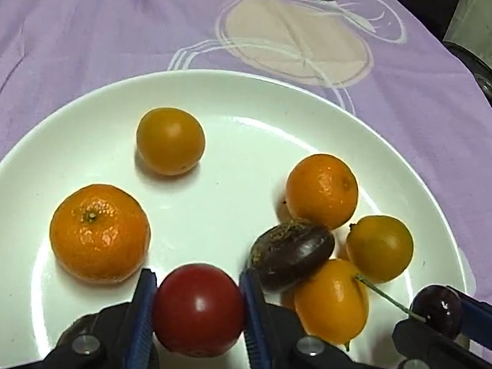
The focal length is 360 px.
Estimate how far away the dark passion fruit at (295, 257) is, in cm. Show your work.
Physical size ≈ 2.7 cm
Opposite edges: (274, 226), (308, 277)
Size in the image = √((308 − 274)² + (277 − 226)²) = 61 px
Depth = focal length × physical size / size in the image = 360 × 2.7 / 61 = 15.9 cm
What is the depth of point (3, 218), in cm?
15.2
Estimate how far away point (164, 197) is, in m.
0.193
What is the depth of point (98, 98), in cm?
19.3
